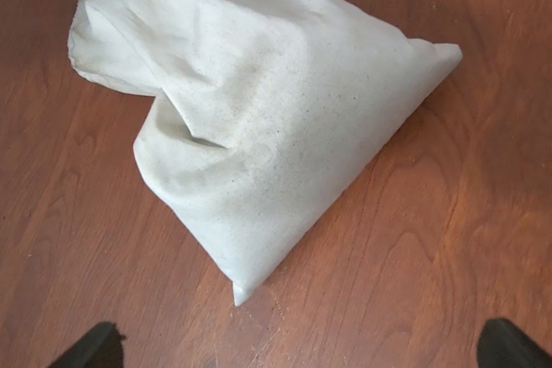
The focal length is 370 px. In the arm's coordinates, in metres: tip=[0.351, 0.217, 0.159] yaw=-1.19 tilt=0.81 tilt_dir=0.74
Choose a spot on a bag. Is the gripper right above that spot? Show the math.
Bag: pixel (284, 82)
Going straight down, the gripper lands at: (387, 288)
Gap right in the picture ≈ -0.029 m
Gap up in the picture ≈ 0.090 m
Picture right, in the arm's axes = (cos(yaw), sin(yaw)) = (cos(-1.19), sin(-1.19)) = (0.372, -0.928)
Picture up, in the arm's axes = (-sin(yaw), cos(yaw)) = (0.928, 0.372)
Move = gap right · picture right + gap up · picture up = -0.029 · (0.372, -0.928) + 0.090 · (0.928, 0.372) = (0.073, 0.060) m
New position = tip + move = (0.351, 0.217) + (0.073, 0.060) = (0.424, 0.277) m
Length of the move = √(0.073² + 0.060²) = 0.094 m
Lined up (within 0.02 m)? 0.094 ≥ 0.02, so no
